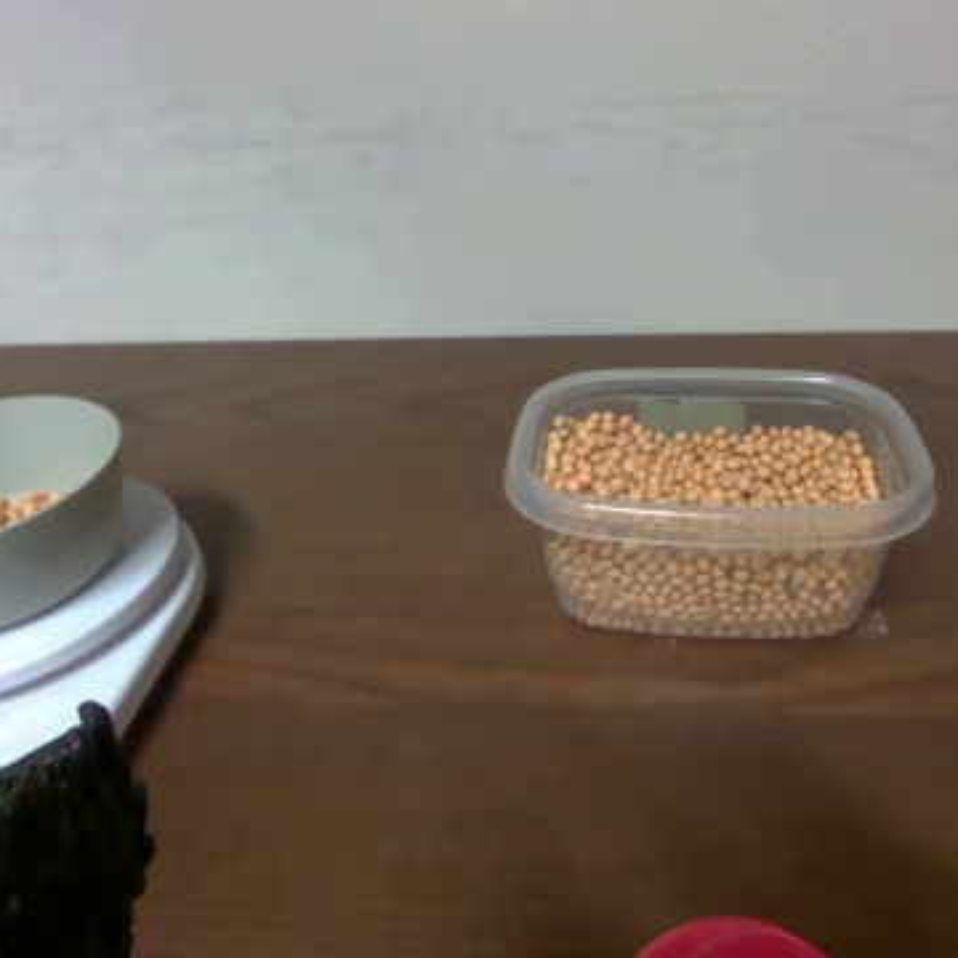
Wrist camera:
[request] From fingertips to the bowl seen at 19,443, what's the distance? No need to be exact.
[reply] 36 centimetres
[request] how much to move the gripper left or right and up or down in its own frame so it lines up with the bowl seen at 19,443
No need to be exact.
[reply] left: 23 centimetres; down: 7 centimetres
